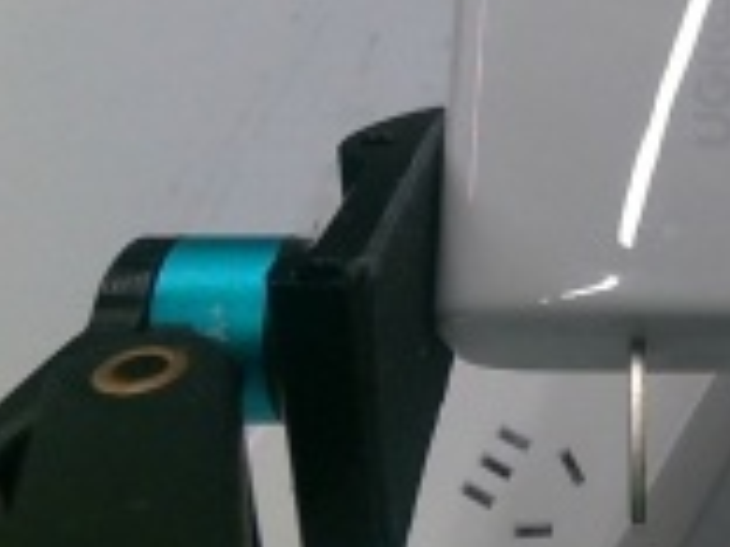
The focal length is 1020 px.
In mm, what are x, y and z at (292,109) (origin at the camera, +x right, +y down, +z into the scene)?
(-22, -54, 341)

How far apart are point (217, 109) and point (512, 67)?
0.910 ft

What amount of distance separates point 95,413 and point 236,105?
29.2cm

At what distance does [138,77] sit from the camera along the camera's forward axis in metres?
0.390

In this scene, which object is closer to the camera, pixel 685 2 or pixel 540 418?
pixel 685 2

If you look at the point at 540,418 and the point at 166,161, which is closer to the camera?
the point at 540,418

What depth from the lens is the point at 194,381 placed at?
7.4cm

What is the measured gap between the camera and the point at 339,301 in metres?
0.073

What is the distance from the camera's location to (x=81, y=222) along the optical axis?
0.356m

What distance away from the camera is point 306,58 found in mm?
353

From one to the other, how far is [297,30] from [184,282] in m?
0.290

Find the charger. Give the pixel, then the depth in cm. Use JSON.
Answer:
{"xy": [708, 95], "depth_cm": 8.5}

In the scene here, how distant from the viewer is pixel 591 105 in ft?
0.289

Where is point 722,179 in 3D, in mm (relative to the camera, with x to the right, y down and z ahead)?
(30, -8, 83)

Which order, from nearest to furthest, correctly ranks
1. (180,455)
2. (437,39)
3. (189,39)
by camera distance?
(180,455) → (437,39) → (189,39)

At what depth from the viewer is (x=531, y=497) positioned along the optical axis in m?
0.197

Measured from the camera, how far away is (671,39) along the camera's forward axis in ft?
0.286
